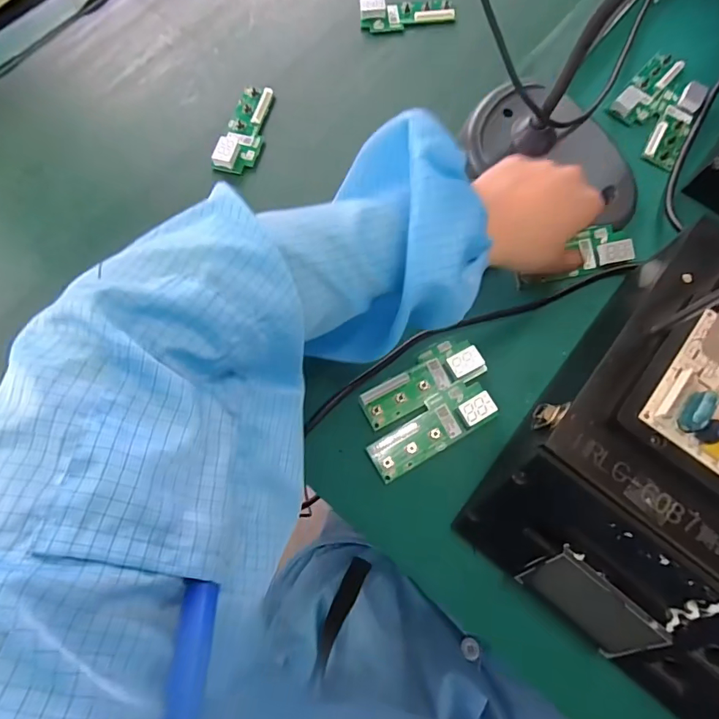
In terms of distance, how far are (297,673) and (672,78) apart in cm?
69.5

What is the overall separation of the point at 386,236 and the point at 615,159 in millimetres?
300

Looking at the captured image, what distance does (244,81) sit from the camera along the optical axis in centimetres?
44.8

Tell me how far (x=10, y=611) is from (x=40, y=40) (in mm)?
604

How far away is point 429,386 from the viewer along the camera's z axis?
1.126 ft

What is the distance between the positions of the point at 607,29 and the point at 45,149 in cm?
57.9

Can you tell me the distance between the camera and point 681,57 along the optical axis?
1.464 feet

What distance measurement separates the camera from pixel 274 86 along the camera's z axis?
448 millimetres

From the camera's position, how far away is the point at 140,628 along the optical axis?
14.5 cm

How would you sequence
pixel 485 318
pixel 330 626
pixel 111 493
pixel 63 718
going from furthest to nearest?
pixel 330 626 > pixel 485 318 > pixel 111 493 > pixel 63 718

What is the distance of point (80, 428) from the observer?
15.3 cm

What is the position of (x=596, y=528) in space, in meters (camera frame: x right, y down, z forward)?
(0.141, 0.100, 0.264)

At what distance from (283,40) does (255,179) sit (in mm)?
177

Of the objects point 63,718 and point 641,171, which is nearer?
point 63,718

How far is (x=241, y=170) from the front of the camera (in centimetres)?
40.8

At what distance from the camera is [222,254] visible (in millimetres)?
197

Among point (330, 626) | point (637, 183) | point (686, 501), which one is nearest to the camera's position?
point (686, 501)

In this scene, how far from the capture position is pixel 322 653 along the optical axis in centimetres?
44.3

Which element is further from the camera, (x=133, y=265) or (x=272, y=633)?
(x=272, y=633)

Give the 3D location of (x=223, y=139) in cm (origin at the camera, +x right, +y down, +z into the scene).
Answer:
(-12.5, -20.2, 40.9)

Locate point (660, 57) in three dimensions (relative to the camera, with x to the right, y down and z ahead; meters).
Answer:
(0.304, -0.305, 0.448)

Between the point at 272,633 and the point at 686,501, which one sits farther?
the point at 272,633

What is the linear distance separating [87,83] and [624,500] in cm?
58.8
